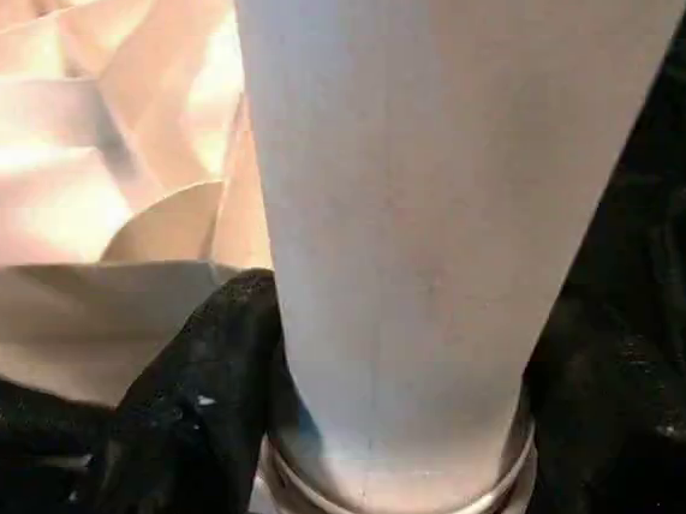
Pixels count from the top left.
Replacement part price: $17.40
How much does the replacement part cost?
The replacement part costs $17.40.
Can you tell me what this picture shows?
A close-up of a pale, smooth, tapering post-like object with its end at a ring-shaped rim, between two dark gripper fingers, with a pale, creased surface behind on the left.
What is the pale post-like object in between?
Two dark gripper fingers
How far is the point at (679,401) from where the picture was taken?
About 6.2 cm
Give the depth of the point at (388,500) relative to the camera.
About 8.5 cm
distance camera the leg seen at (430,223)
About 5.1 cm
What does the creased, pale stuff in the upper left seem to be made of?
It looks like paper or thin card, though it's hard to be certain.
